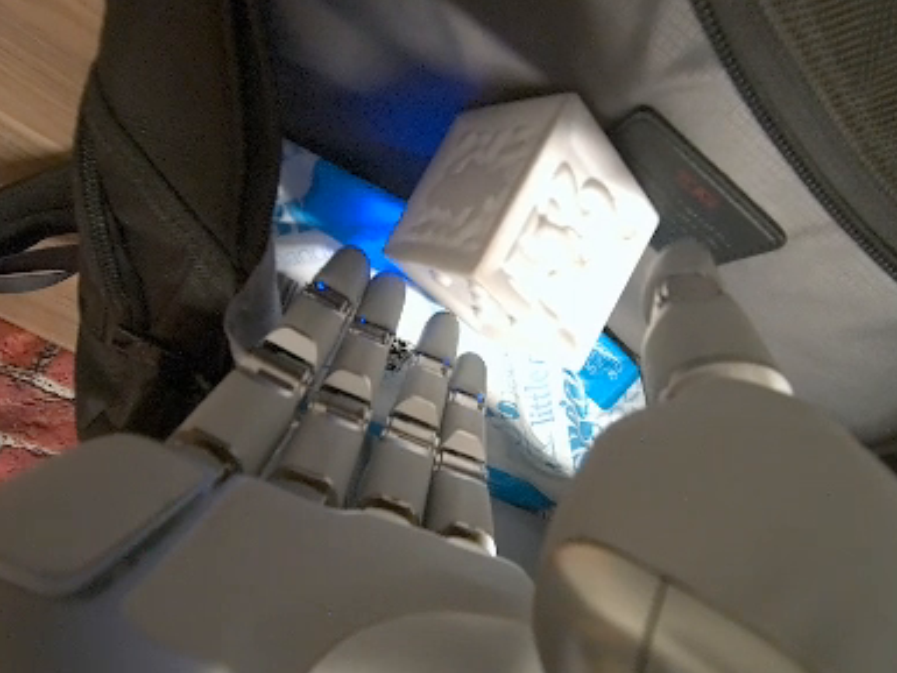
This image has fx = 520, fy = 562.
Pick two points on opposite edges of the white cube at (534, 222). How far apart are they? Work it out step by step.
Physical size: about 6.6 cm
Opposite edges: (433, 163), (630, 278)
Size in pixels = sqrt((630 - 433)^2 + (278 - 163)^2) = 228 px
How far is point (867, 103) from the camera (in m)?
0.104
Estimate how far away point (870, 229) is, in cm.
11.7
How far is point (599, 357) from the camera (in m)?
0.230
